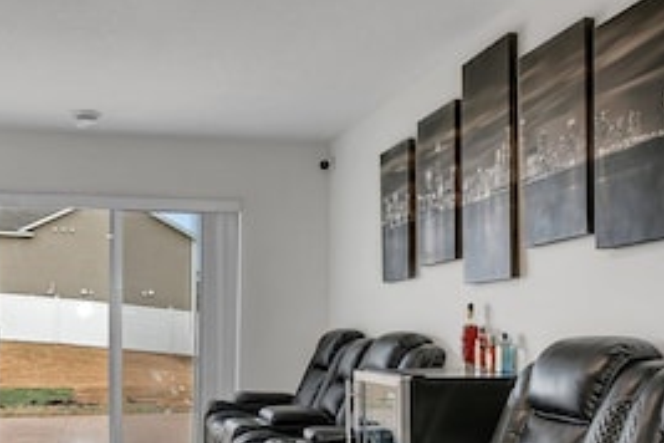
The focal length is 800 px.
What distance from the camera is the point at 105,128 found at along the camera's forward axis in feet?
18.2

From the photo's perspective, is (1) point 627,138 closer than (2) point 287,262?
Yes

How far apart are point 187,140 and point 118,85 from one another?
1.38 metres

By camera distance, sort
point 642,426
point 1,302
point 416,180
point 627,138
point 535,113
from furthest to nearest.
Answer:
point 1,302 > point 416,180 > point 535,113 > point 627,138 > point 642,426

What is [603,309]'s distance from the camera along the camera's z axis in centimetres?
304

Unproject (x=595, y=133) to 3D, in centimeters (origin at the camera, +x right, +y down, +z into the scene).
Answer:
(90, -29, 303)

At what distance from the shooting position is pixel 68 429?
567cm

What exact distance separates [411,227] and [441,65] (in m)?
0.88

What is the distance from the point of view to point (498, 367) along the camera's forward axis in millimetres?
3594

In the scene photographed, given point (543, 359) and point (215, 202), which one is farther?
point (215, 202)

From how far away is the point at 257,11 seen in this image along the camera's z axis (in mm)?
3600

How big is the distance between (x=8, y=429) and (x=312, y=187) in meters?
2.91

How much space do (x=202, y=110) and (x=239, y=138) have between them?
802mm

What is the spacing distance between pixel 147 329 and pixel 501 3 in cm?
343

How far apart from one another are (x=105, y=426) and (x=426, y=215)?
297 cm

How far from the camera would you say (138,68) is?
4.29m

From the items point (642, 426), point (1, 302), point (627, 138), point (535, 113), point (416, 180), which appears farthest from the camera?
point (1, 302)

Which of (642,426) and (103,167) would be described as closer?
(642,426)

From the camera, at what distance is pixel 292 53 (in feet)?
13.8

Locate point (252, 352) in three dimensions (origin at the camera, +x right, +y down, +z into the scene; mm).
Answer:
(-612, 990, 5932)

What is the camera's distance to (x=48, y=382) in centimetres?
562

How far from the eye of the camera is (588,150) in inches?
121

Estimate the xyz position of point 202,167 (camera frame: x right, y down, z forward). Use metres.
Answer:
(-0.98, -0.38, 5.95)
